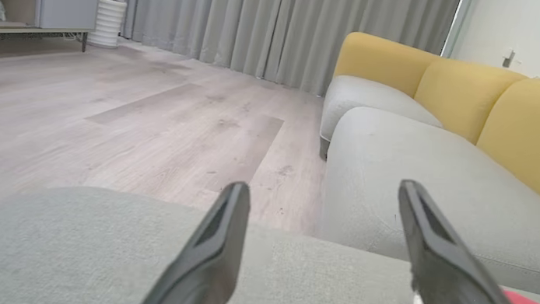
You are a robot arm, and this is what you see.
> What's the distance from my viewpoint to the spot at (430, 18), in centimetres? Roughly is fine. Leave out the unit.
337
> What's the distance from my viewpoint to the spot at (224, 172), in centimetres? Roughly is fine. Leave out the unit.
145
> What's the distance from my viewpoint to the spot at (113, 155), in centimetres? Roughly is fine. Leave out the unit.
138
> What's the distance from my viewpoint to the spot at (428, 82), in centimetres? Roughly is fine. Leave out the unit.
245
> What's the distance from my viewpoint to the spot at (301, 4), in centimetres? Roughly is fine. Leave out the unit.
350
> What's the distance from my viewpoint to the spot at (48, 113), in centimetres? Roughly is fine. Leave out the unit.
160
